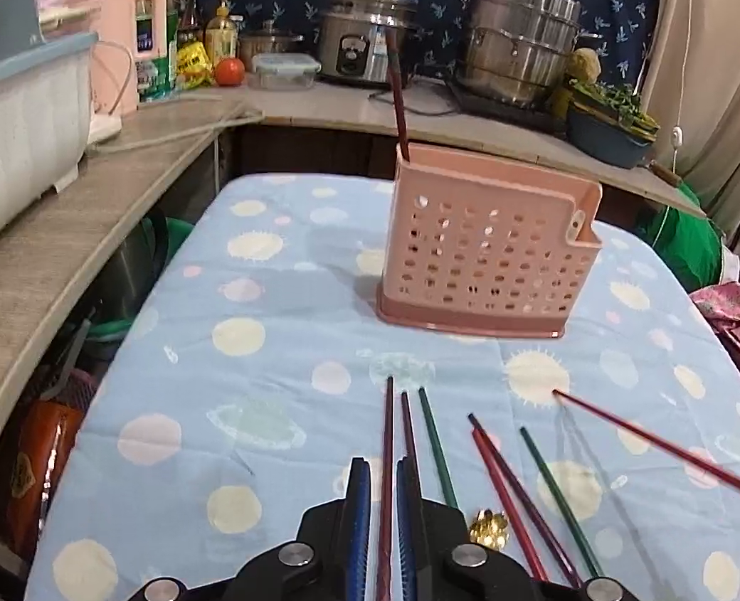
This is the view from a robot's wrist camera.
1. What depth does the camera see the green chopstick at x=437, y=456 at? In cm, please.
Roughly 28.4 cm.
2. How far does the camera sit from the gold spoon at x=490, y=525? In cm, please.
Depth: 23.9 cm.
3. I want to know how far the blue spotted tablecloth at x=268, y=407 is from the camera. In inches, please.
11.9 in from the camera.
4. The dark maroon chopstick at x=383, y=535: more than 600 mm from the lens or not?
no
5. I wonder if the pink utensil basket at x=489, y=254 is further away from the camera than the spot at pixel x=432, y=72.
no
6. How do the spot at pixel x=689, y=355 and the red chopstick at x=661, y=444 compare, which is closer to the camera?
The nearer one is the red chopstick at x=661, y=444.
